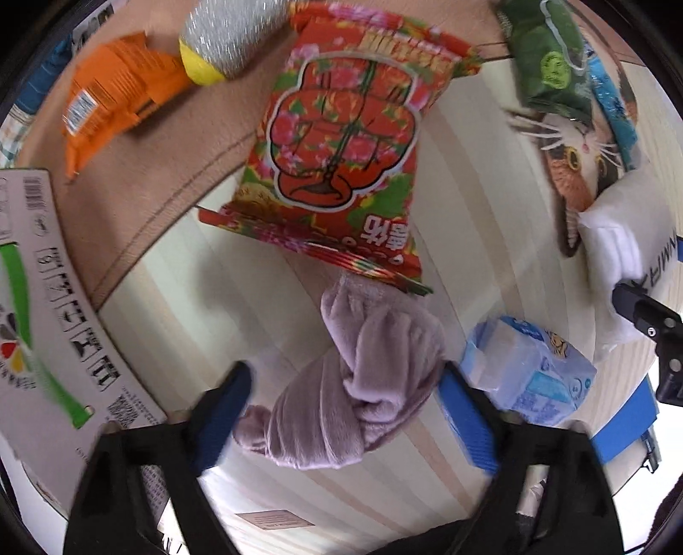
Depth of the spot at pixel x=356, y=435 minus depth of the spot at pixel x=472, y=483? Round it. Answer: Approx. -7 cm
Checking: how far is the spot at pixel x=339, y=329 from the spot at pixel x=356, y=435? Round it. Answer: Approx. 4 cm
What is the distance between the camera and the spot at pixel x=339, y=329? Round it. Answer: Approx. 9 cm
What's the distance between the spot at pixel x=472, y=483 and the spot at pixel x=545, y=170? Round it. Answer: Approx. 23 cm
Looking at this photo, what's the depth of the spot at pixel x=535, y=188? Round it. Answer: Approx. 9 cm
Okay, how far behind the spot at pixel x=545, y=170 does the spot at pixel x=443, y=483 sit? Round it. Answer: Approx. 6 cm
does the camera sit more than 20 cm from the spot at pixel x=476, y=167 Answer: No
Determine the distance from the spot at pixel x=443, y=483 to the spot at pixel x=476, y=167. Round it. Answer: Approx. 21 cm
